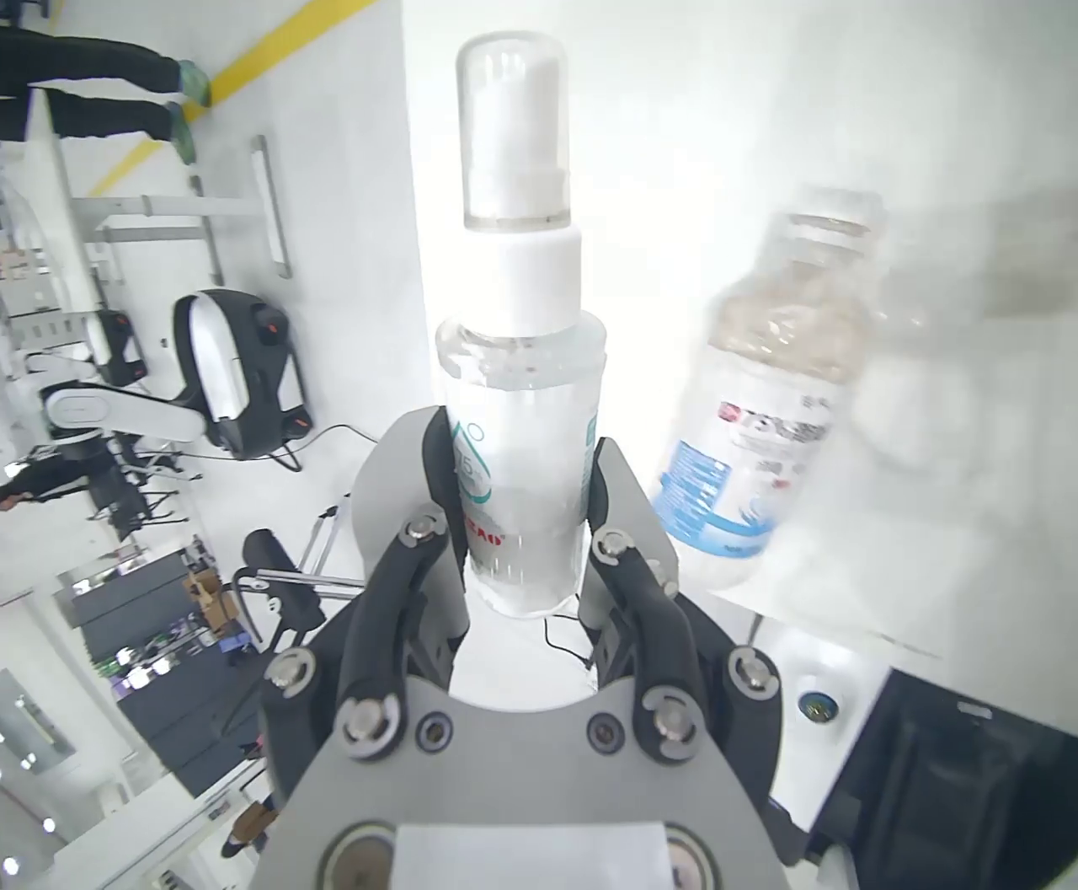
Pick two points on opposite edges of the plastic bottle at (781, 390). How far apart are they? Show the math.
Real span: about 5.7 cm
Opposite edges: (702, 352), (835, 416)
Span in the image = sqrt((835 - 702)^2 + (416 - 352)^2) = 148 px
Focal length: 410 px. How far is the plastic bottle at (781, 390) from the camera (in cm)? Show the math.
Depth = focal length * real span / span in the image = 410 * 5.7 / 148 = 15.8 cm
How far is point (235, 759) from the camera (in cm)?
465.4
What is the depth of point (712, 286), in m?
0.207
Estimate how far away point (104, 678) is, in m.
4.309
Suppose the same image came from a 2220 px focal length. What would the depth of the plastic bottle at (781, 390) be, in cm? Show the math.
Depth = focal length * real span / span in the image = 2220 * 5.7 / 148 = 85.5 cm
